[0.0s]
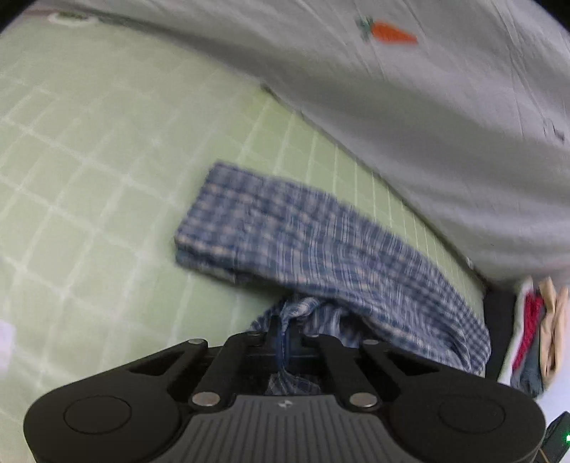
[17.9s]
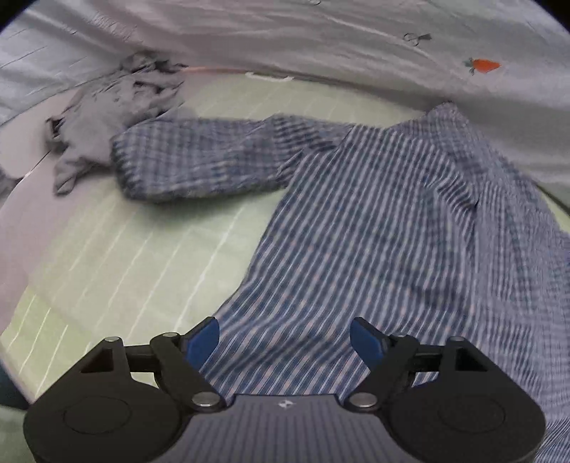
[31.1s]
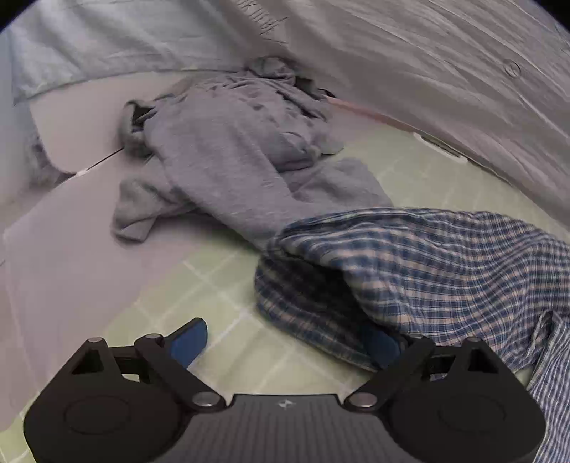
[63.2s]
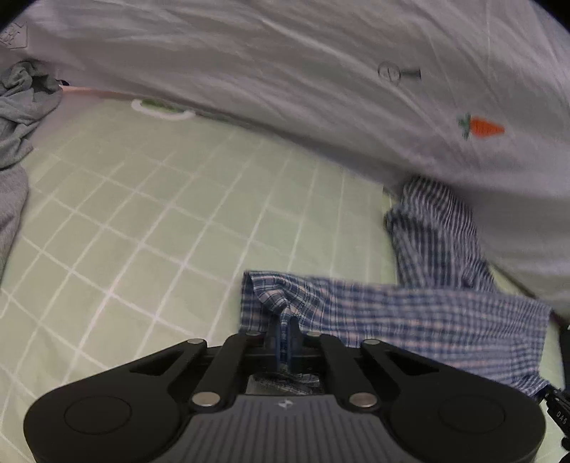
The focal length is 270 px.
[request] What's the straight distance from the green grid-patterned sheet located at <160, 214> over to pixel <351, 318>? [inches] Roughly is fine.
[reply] ~7 in
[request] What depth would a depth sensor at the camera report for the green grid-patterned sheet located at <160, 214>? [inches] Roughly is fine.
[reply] ~8 in
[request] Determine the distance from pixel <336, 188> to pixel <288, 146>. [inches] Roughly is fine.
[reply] ~3 in
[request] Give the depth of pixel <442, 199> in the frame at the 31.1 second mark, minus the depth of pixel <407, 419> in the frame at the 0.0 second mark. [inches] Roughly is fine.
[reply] 8 in
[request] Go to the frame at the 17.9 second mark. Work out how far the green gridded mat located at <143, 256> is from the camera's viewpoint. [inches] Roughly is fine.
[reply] ~10 in
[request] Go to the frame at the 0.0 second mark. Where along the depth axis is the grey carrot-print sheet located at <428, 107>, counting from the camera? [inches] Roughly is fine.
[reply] ~11 in
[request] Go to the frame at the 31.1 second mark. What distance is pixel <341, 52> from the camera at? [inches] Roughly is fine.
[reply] ~12 in
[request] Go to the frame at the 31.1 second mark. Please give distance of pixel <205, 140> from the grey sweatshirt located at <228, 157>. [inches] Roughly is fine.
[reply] ~1 in
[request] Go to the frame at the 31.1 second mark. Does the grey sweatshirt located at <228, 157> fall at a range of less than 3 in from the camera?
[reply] no
